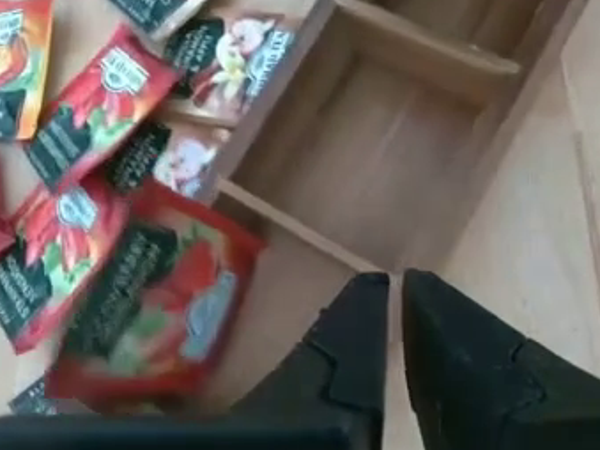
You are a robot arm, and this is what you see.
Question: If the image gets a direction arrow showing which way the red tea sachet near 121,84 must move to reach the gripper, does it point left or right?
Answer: right

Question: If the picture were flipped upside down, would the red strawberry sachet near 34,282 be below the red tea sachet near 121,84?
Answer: no

